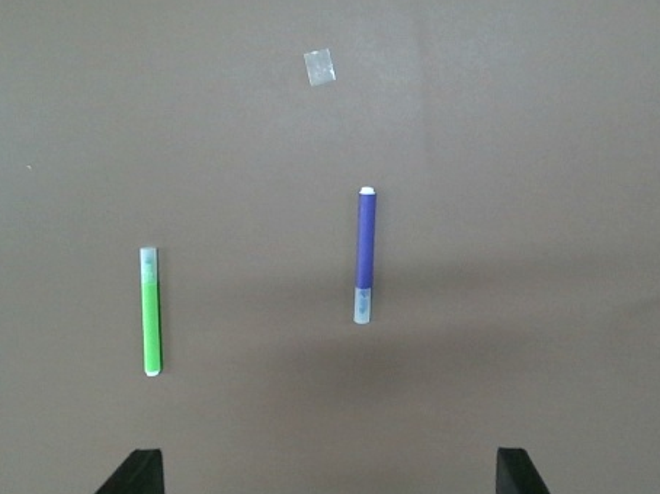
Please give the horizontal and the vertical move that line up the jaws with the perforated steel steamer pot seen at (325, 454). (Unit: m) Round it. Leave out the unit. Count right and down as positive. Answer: No perforated steel steamer pot in view.
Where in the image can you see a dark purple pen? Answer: (362, 256)
